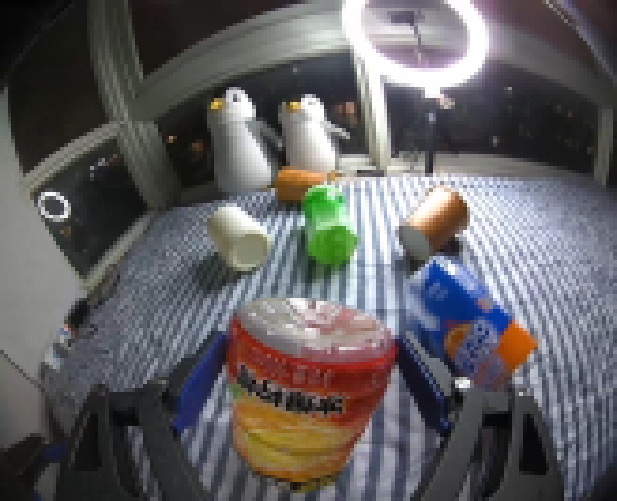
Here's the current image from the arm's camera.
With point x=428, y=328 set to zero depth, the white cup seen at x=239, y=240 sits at 0.121 m.
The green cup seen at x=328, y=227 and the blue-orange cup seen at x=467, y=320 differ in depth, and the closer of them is the blue-orange cup.
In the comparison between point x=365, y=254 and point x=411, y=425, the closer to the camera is point x=411, y=425.
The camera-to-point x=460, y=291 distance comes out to 0.161 m.
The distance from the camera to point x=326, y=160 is 0.511 m.
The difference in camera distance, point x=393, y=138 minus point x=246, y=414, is 0.431 m.
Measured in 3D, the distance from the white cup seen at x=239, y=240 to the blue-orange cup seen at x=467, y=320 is 0.273 m.
